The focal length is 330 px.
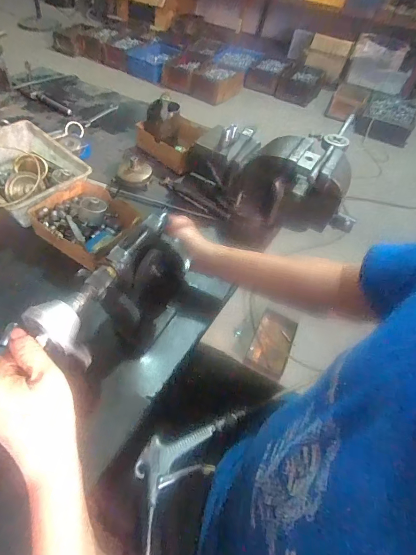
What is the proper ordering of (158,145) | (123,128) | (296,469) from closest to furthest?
1. (296,469)
2. (158,145)
3. (123,128)

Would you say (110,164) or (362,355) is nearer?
(362,355)

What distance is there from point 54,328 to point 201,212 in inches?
17.51

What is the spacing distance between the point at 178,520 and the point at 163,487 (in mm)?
42

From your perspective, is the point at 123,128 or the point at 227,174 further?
the point at 123,128

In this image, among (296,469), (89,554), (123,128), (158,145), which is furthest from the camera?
(123,128)

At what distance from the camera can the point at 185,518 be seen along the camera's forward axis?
0.472 metres

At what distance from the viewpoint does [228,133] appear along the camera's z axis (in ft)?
2.037

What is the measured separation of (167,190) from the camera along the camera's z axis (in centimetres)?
69.7

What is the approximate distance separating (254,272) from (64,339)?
0.303 m

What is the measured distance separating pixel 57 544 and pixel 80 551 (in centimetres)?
1.6

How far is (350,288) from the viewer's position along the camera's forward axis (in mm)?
489

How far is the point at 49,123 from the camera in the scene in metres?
0.813

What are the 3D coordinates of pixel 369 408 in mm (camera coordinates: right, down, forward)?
(109, 88, 256)

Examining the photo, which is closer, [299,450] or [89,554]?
[89,554]

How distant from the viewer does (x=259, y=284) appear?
51.1 centimetres

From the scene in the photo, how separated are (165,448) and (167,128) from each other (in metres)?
0.660

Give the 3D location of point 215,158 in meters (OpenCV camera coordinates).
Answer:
(0.010, -0.240, 0.635)

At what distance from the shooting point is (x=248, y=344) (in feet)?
4.039

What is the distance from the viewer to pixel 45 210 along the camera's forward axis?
541mm

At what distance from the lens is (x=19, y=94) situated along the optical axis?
86.4 cm

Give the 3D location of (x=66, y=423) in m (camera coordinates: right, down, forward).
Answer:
(-0.111, 0.109, 0.255)
